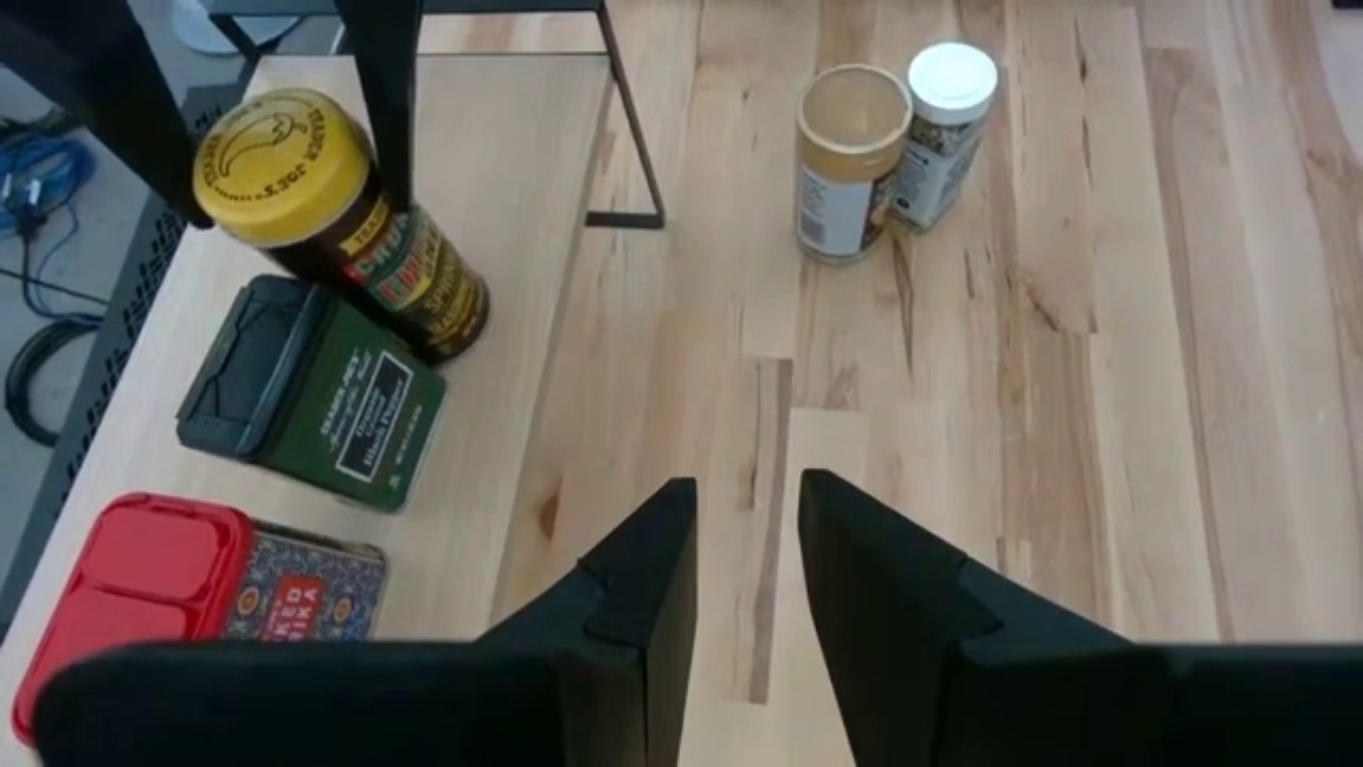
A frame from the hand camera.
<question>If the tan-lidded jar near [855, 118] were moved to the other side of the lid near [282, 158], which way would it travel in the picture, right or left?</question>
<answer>left</answer>
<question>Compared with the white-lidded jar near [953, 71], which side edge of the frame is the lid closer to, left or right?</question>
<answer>left</answer>
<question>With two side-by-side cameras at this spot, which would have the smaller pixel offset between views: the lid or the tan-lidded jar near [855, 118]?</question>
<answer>the tan-lidded jar</answer>
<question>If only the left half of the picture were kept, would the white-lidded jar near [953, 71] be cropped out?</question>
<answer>yes</answer>
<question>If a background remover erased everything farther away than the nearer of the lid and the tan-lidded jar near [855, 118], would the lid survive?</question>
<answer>yes</answer>
